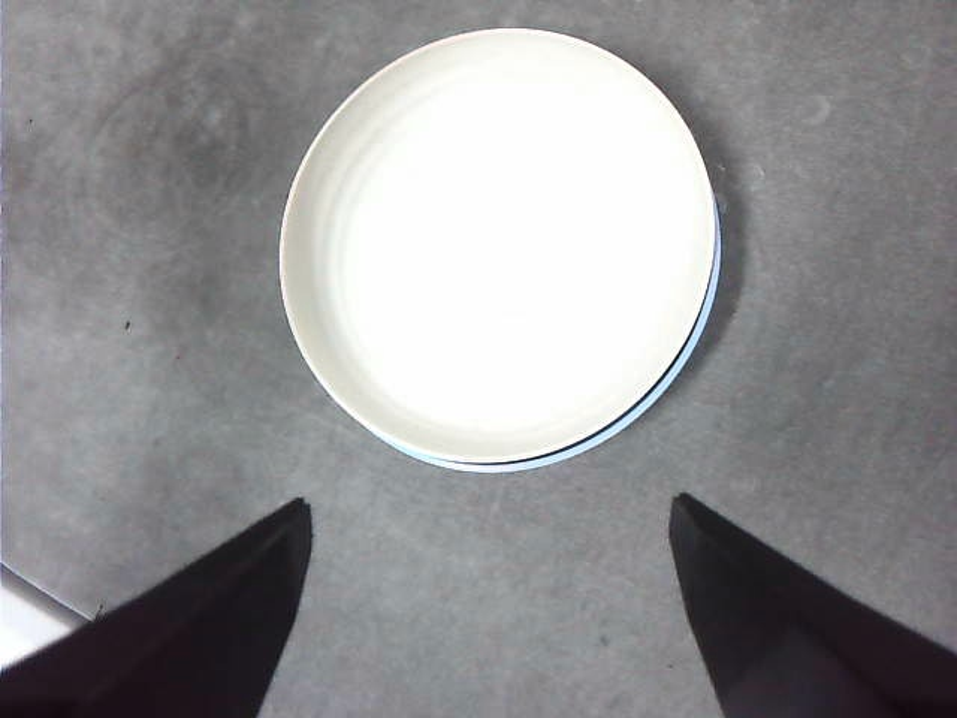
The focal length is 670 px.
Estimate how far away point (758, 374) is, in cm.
29.9
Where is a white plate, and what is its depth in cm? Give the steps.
Location: (501, 247)
Opposite edges: (300, 350), (699, 151)
Size in pixels = sqrt((699 - 300)**2 + (350 - 151)**2) = 446 px
True size ~ 20.5 cm
Distance from the camera = focal length * true size / size in pixels = 670 * 20.5 / 446 = 30.8 cm
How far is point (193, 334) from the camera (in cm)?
38.4
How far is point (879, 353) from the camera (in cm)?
28.7
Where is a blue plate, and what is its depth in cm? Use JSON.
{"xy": [703, 320], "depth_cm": 28.9}
